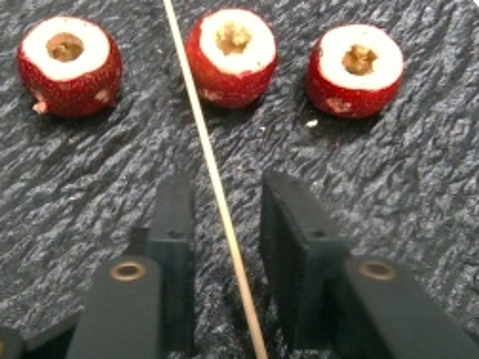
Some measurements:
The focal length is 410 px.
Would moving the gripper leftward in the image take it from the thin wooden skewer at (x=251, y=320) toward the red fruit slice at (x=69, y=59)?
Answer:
yes
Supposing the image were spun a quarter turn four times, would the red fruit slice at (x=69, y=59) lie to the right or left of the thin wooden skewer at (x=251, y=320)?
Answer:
left
